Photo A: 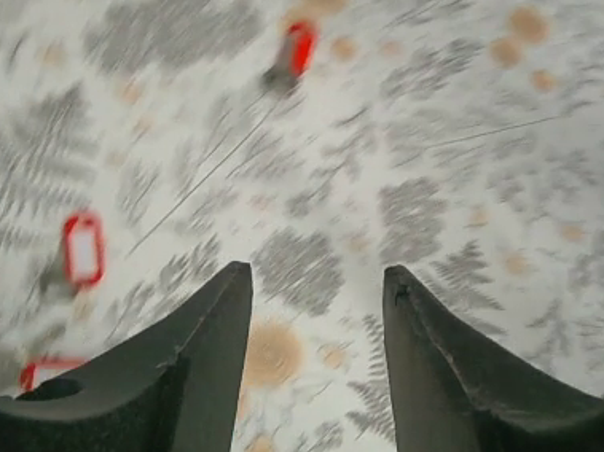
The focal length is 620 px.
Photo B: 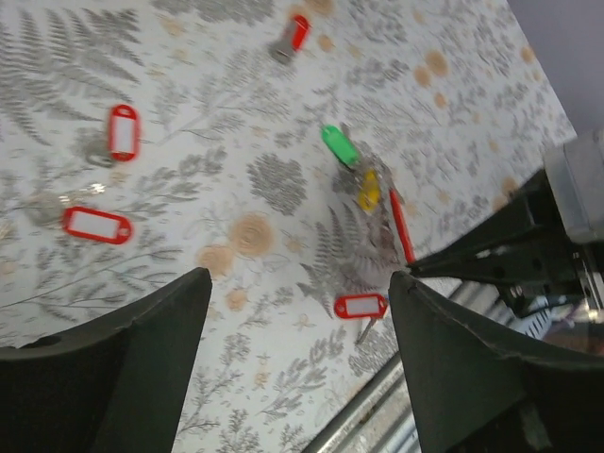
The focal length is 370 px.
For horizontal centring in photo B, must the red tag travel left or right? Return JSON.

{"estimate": "right"}

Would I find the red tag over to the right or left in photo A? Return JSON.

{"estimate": "left"}

